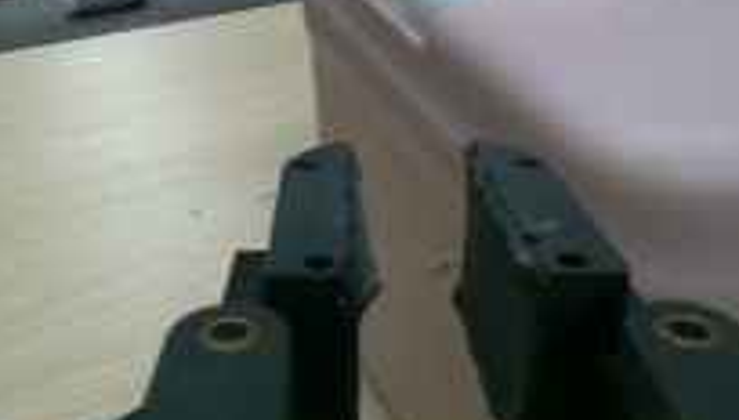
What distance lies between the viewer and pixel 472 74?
161 millimetres

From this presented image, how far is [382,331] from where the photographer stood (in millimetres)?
252

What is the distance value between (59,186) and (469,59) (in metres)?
0.267

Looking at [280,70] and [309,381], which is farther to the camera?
[280,70]

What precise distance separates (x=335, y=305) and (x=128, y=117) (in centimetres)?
36.9

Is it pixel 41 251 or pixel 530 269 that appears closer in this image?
pixel 530 269

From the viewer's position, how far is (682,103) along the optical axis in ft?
0.419

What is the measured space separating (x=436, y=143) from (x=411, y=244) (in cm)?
4.2

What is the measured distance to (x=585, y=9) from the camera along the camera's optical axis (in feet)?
0.555

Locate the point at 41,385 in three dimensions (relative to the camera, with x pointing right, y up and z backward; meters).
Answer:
(-0.115, -0.061, -0.276)

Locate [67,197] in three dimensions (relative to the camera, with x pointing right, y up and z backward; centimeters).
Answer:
(-14.1, 0.6, -36.1)

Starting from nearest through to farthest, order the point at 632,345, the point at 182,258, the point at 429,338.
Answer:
1. the point at 632,345
2. the point at 429,338
3. the point at 182,258

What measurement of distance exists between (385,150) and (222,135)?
21.8 cm

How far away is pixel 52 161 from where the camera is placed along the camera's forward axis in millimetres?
384

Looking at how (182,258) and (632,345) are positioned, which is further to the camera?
(182,258)

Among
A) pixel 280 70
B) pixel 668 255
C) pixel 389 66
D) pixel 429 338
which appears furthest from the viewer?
pixel 280 70

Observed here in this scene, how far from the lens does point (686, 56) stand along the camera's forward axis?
0.486 feet

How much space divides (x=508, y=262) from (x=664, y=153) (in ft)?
0.151

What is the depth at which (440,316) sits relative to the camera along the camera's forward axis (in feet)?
0.679

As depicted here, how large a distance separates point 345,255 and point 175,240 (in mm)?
271

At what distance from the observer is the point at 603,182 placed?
12.0 cm

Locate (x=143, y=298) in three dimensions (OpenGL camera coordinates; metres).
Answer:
(-0.089, -0.035, -0.310)

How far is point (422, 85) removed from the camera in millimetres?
176
